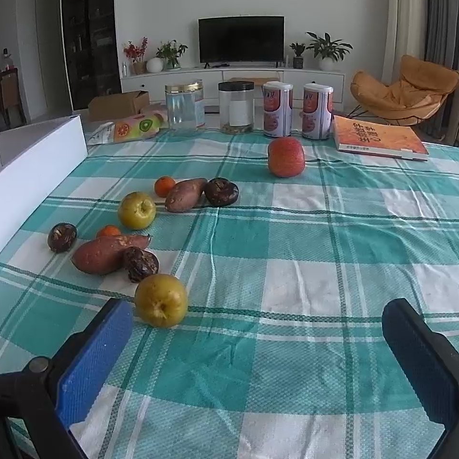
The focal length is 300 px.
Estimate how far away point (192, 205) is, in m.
0.395
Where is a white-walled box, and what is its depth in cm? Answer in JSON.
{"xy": [12, 172], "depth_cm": 34.1}
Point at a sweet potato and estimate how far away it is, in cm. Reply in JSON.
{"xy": [100, 256], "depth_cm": 28.2}
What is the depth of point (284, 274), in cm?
30.5
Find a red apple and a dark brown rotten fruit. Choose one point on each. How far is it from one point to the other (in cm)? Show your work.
Red apple: at (284, 152), depth ≈ 44.8 cm
Dark brown rotten fruit: at (220, 191), depth ≈ 40.5 cm
Offset across the image ≈ 11.3 cm
Depth offset = 44.8 − 40.5 = 4.3 cm
Straight-line distance = √(offset across the image² + depth offset²) = √(11.3² + 4.3²) = 12.1 cm
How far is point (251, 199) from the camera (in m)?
0.425
